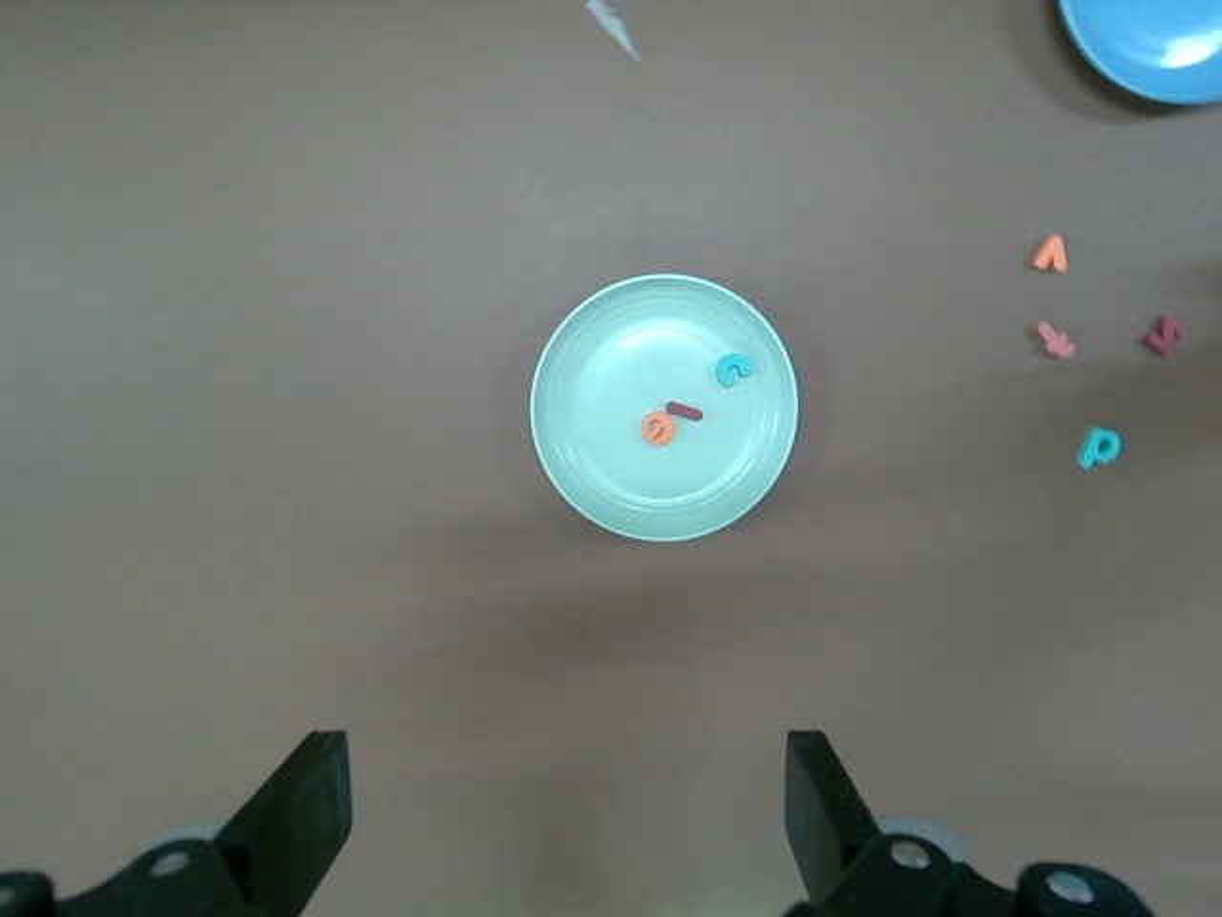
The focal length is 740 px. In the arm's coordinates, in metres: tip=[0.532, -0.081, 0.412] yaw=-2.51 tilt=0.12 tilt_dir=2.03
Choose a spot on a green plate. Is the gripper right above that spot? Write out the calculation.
Green plate: pixel (611, 440)
Where the gripper would land: (613, 439)
Offset right in the image ≈ -0.001 m
Offset up in the image ≈ 0.000 m
Image right, in the arm's axes = (cos(yaw), sin(yaw)) = (cos(-2.51), sin(-2.51)) = (-0.807, -0.590)
Image up, in the arm's axes = (-sin(yaw), cos(yaw)) = (0.590, -0.807)
Move = offset right × image right + offset up × image up = -0.001 × (-0.807, -0.590) + 0.000 × (0.590, -0.807) = (0.001, 0.001) m
New position = tip + move = (0.532, -0.081) + (0.001, 0.001) = (0.533, -0.080) m
Distance to move = √(0.001² + 0.001²) = 0.001 m
Lined up (within 0.02 m)? 0.001 < 0.02, so yes
